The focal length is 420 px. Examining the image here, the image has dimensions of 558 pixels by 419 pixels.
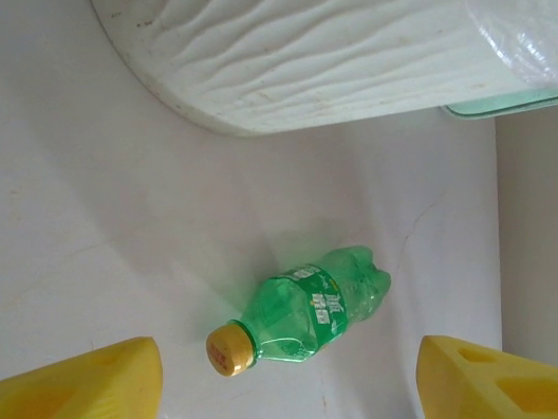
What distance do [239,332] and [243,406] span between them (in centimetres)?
8.4

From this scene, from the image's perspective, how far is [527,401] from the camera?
0.233 feet

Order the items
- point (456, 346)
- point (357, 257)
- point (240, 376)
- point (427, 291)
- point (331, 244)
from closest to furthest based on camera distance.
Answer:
point (456, 346) → point (240, 376) → point (357, 257) → point (331, 244) → point (427, 291)

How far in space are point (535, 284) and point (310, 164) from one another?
528mm

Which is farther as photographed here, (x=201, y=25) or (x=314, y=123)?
(x=314, y=123)

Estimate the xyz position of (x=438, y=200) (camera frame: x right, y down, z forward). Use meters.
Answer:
(0.205, -0.012, 0.533)

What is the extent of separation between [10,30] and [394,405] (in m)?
0.460

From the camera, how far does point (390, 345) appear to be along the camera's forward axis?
0.441 m

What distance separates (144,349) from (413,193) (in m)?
0.450

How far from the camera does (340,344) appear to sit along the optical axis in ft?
1.264

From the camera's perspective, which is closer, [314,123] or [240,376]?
[314,123]

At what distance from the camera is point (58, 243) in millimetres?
228

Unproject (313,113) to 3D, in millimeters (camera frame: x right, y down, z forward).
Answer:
(18, -49, 214)

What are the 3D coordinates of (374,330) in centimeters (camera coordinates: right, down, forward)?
(9.7, 12.3, 42.3)

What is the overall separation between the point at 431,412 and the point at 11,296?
0.687 ft

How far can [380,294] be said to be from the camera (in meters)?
0.344

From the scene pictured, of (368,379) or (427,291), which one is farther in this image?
(427,291)

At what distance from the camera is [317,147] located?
1.240ft

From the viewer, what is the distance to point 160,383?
3.72 inches

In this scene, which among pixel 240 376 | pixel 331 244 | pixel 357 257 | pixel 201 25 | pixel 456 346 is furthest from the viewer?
pixel 331 244

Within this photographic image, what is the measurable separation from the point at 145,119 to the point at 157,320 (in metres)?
0.129

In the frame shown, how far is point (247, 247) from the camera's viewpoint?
317mm

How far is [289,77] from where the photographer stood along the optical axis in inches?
7.59
